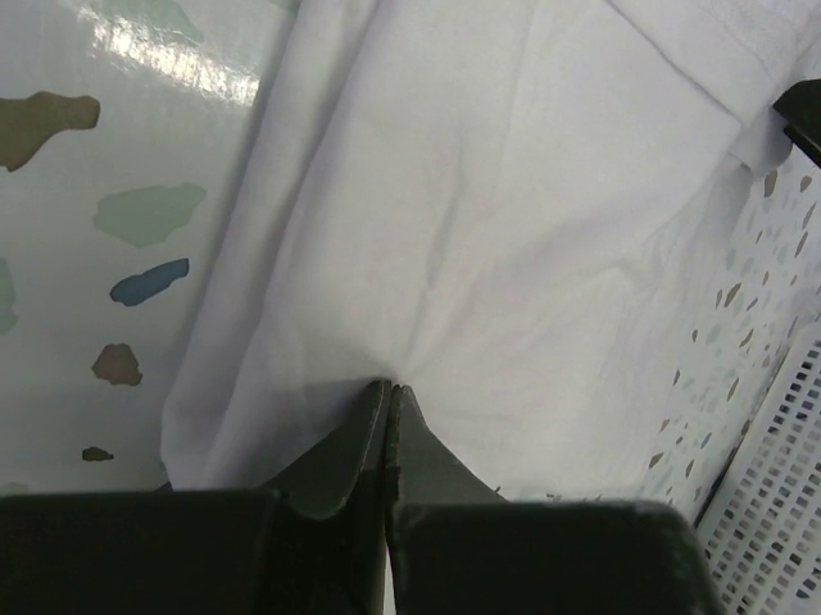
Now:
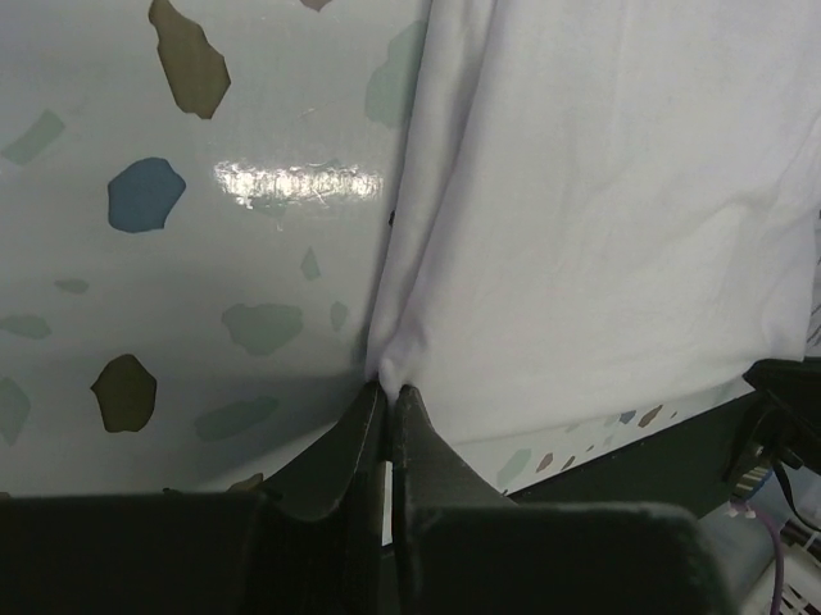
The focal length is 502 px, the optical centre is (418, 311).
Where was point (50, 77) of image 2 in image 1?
out of view
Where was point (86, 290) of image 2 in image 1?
out of view
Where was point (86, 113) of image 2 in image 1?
out of view
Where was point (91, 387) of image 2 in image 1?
out of view
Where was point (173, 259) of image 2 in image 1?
out of view
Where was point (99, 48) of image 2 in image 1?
out of view
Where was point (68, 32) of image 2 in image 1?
out of view
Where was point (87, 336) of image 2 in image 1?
out of view
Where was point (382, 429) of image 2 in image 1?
on the gripper
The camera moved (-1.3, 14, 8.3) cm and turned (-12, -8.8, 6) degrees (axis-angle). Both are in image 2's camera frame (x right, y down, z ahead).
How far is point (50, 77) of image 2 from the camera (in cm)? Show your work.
In image 1: out of view, so can't triangulate
Depth ≈ 8.0 cm
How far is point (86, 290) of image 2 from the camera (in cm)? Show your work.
In image 1: out of view, so can't triangulate
Depth ≈ 9.7 cm
